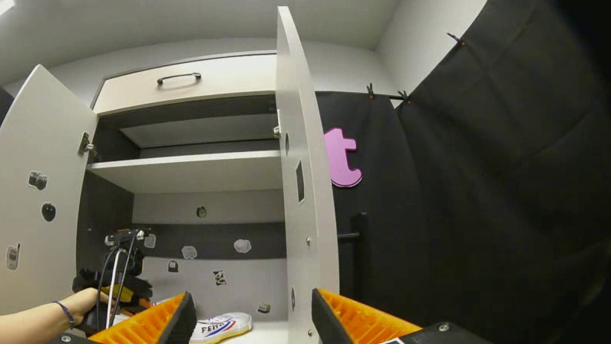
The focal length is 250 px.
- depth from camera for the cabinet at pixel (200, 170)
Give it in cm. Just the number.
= 57.4
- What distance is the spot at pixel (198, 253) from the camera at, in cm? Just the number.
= 73.7
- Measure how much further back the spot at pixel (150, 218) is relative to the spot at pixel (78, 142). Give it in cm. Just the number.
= 32.9
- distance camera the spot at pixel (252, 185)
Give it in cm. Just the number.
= 76.0
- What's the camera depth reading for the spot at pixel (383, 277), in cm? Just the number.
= 84.3
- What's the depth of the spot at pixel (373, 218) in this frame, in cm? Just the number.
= 94.0
